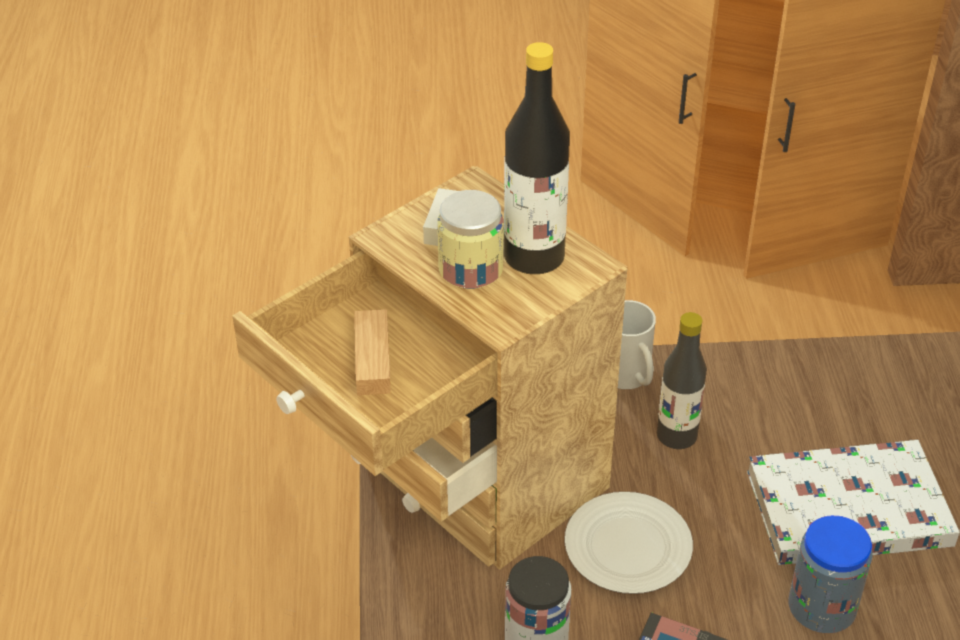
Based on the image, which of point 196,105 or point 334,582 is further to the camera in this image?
point 196,105

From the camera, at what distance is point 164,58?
13.737ft

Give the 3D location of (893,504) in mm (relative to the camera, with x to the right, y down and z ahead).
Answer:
(569, 254, 2118)

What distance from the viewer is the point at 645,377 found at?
227.3 centimetres

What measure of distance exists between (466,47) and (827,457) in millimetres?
2307

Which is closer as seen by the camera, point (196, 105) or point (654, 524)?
point (654, 524)

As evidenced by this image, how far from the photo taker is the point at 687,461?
221.7cm

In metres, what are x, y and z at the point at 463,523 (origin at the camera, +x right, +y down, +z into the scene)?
(-0.022, 0.273, 2.066)

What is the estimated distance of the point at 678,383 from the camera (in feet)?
7.030

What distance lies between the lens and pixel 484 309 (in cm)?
184.6

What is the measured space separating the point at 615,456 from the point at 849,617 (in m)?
0.414

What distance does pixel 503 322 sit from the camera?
6.001 ft

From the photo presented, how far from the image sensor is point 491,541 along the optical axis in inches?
80.30

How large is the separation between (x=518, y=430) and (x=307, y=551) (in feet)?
3.798

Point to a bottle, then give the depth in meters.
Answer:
[683,387], 2.145 meters

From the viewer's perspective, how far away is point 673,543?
2.097 m

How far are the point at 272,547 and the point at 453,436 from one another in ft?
3.949

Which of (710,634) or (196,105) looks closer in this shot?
(710,634)
